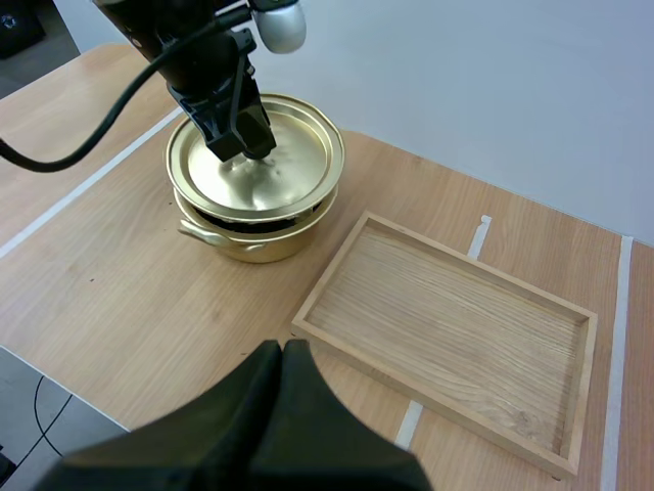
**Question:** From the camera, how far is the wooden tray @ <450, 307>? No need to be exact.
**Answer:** 40 centimetres

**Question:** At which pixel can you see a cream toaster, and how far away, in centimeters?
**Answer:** I can't spot any cream toaster.

